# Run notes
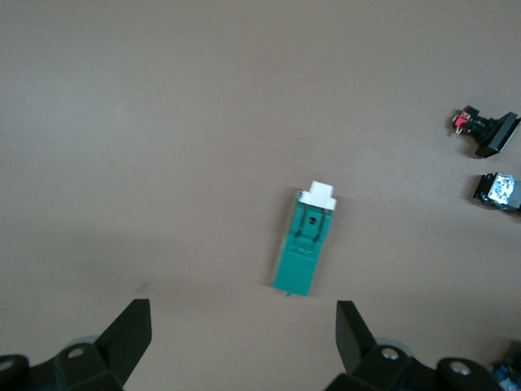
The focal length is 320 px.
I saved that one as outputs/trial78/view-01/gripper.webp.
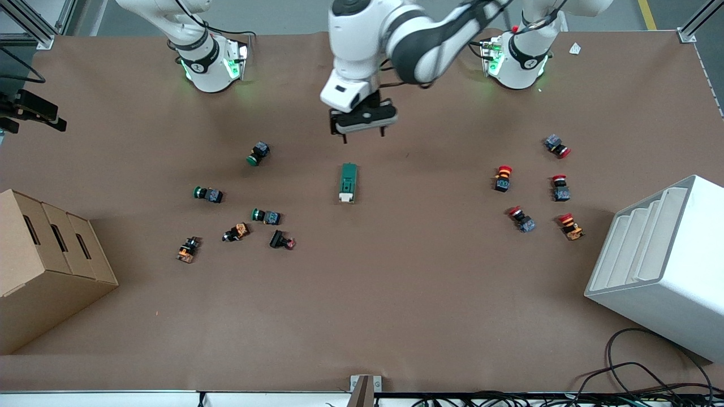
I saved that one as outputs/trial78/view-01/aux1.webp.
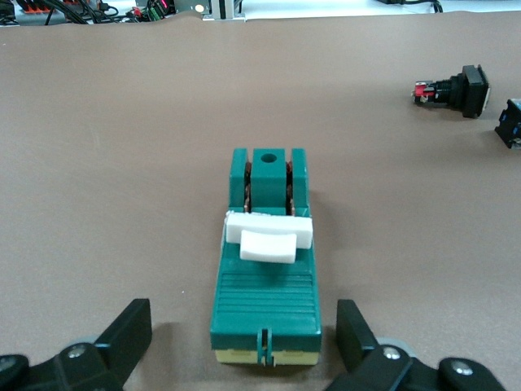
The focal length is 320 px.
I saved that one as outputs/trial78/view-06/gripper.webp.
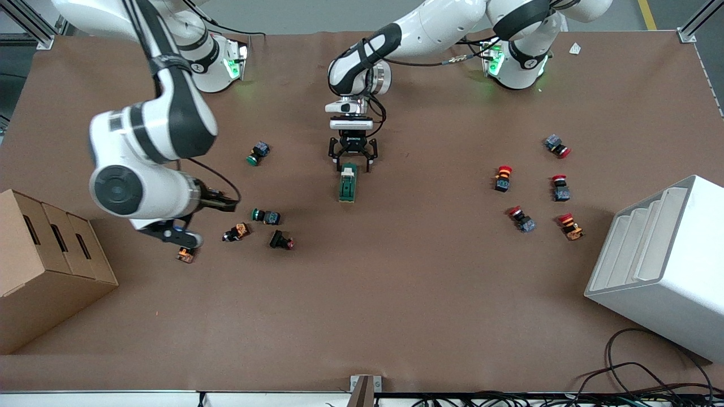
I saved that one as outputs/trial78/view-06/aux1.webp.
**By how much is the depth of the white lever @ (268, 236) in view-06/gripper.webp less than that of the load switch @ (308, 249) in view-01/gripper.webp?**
22.8 centimeters

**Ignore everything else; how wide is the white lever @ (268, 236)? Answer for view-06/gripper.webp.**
1.2 centimeters

